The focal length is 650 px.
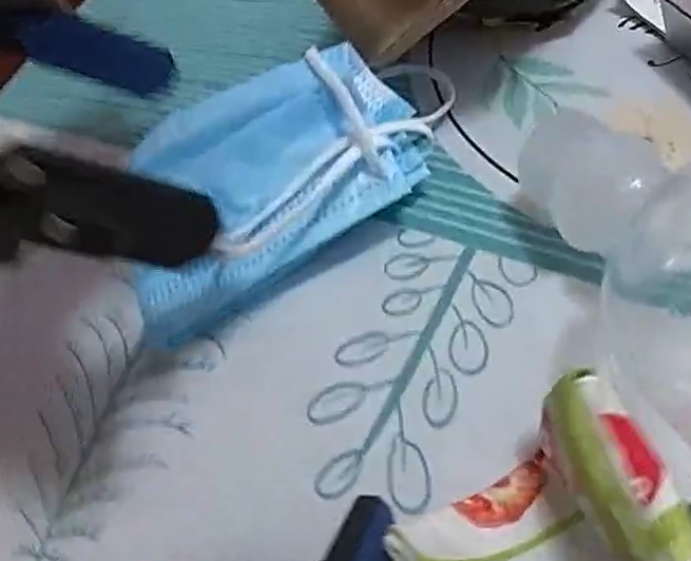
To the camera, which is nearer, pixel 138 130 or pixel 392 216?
pixel 392 216

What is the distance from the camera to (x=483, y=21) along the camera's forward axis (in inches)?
8.25

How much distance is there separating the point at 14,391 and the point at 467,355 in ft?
0.52

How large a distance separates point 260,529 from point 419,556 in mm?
48

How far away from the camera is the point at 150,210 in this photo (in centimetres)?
14.2

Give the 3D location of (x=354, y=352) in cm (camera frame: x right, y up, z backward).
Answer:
(0.2, -1.8, -16.2)

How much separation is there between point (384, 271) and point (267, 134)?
0.05m

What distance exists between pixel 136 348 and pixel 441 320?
9.5 cm

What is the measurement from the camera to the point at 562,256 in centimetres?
15.5

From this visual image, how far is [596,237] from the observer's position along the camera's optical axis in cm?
14.0

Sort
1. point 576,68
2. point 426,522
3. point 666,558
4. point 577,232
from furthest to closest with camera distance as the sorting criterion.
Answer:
point 576,68 → point 577,232 → point 426,522 → point 666,558

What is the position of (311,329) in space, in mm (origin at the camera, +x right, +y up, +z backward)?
(-9, -13, -171)

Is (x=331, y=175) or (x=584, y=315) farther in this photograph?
(x=331, y=175)

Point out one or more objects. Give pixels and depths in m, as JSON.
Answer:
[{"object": "desk", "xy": [114, 460], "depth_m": 0.174}]

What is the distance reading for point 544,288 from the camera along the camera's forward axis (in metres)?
0.15

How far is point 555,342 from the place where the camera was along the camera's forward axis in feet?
0.47

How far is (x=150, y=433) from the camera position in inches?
6.82

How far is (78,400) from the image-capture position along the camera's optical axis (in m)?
0.19
